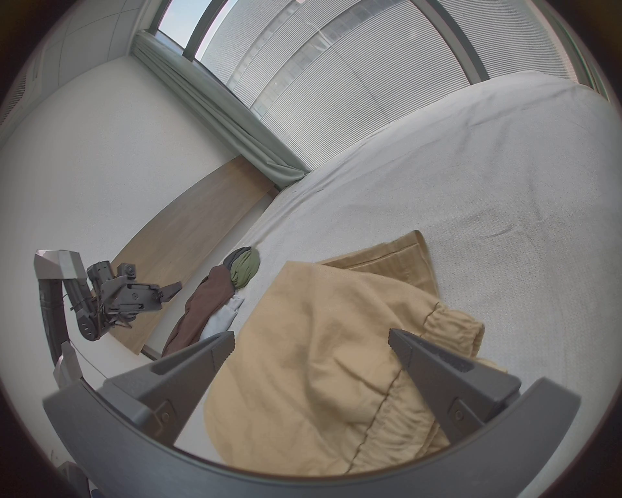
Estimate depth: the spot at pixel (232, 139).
approx. 41.5 inches
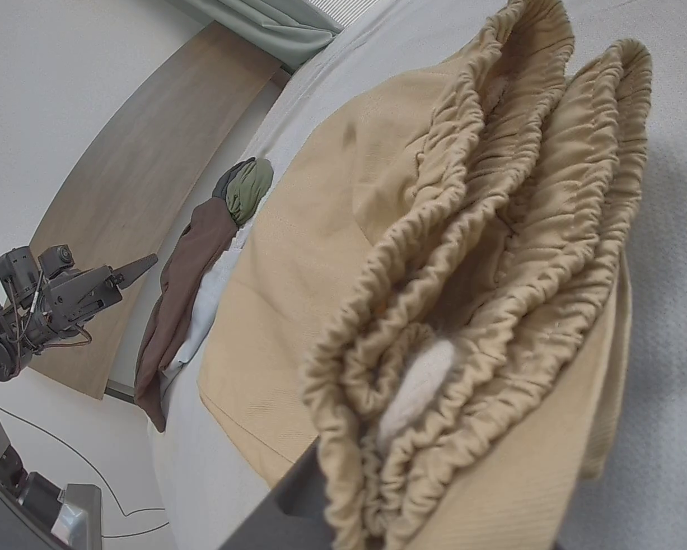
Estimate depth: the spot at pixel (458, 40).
approx. 7.3 inches
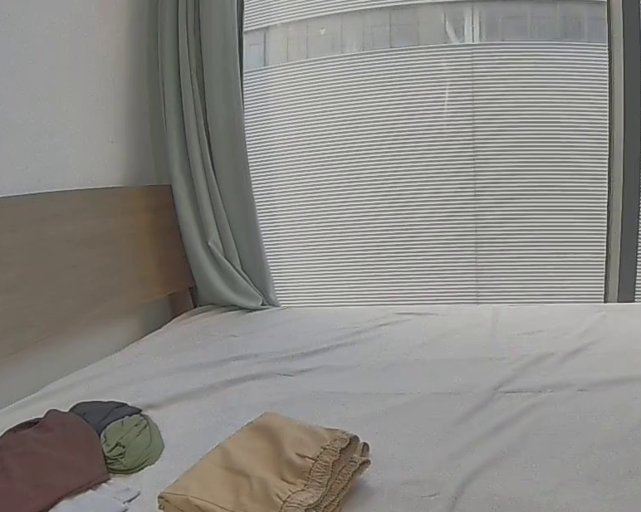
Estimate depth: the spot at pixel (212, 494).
approx. 20.0 inches
